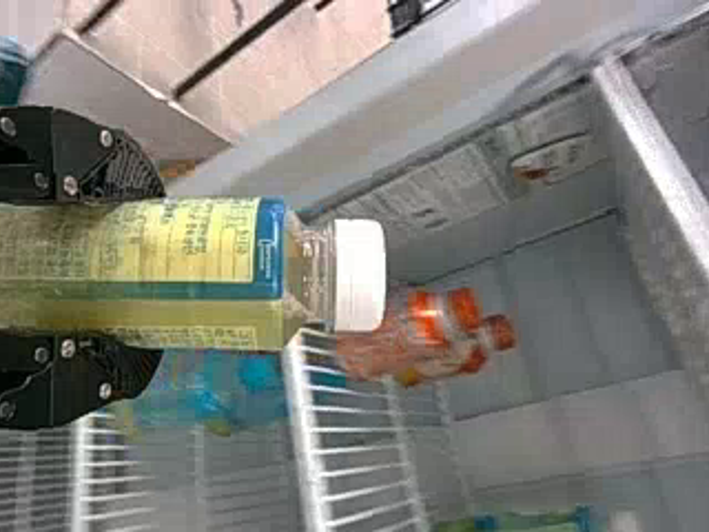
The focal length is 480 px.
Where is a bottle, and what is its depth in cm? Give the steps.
Location: (193, 273)
Edge pixels: (150, 202), (150, 346)
Size in the image = 346 − 202 = 144 px
Physical size ≈ 4.9 cm
Depth = focal length × physical size ÷ size in the image = 480 × 4.9 ÷ 144 = 16.3 cm
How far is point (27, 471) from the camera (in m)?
0.89
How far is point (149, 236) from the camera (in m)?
0.15
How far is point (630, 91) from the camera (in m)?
0.31
